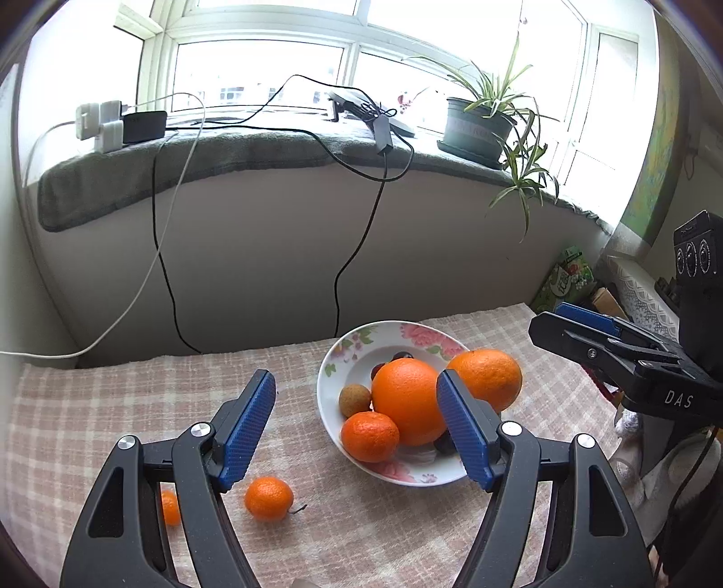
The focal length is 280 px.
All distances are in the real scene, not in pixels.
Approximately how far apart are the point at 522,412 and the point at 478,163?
16.53 inches

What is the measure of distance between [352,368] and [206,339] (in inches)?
10.63

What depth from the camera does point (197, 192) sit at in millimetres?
267

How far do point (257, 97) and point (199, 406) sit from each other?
1.065 metres

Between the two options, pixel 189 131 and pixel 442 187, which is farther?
pixel 442 187

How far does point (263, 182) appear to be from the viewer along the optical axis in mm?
294

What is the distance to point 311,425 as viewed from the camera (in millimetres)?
229

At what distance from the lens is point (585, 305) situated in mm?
640

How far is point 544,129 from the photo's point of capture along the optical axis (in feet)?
4.006

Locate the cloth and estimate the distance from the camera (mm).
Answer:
(331,528), 160 mm

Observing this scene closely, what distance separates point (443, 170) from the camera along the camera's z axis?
37.1cm

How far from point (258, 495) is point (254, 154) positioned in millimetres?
324

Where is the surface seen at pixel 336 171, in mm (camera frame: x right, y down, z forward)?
(-25, -161, 319)

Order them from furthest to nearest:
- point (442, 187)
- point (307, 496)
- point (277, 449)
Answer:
point (442, 187) > point (277, 449) > point (307, 496)

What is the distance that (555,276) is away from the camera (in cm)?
69.0

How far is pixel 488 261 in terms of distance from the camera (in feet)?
1.800

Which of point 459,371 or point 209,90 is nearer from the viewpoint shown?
point 459,371

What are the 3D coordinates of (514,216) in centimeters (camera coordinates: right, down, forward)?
(32.7, -17.5, 49.2)
